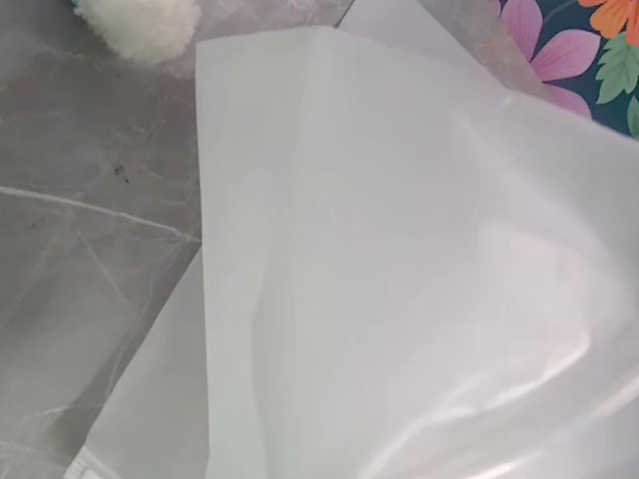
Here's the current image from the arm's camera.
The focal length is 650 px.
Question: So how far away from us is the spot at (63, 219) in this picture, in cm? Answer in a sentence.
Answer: In camera coordinates, the spot at (63, 219) has a depth of 25.0 centimetres.

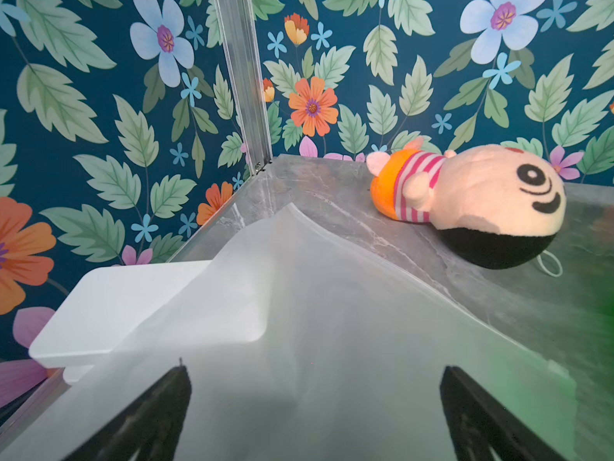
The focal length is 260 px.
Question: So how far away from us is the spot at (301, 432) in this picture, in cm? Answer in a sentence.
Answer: In camera coordinates, the spot at (301, 432) has a depth of 16.2 centimetres.

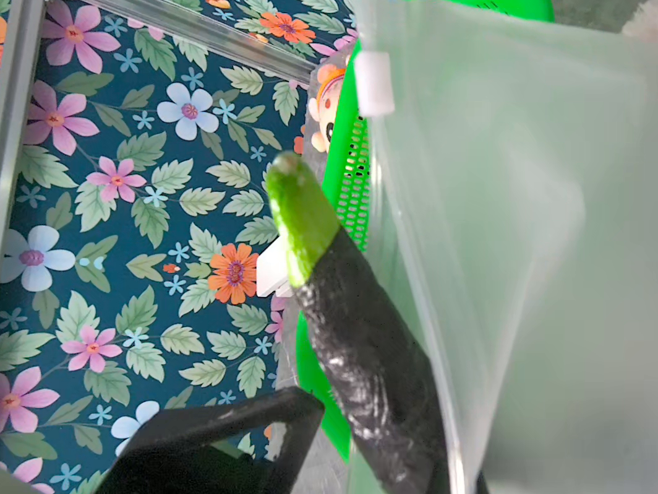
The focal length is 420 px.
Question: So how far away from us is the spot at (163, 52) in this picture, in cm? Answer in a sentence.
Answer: In camera coordinates, the spot at (163, 52) has a depth of 78.7 centimetres.

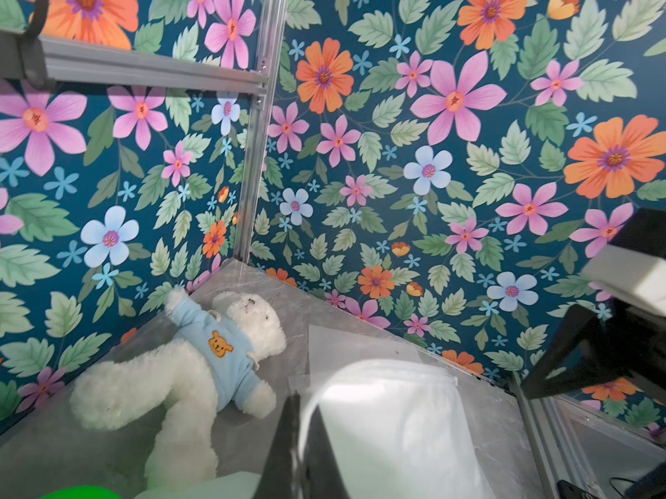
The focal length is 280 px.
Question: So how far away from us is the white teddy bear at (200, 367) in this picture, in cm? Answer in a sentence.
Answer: In camera coordinates, the white teddy bear at (200, 367) has a depth of 36.6 centimetres.

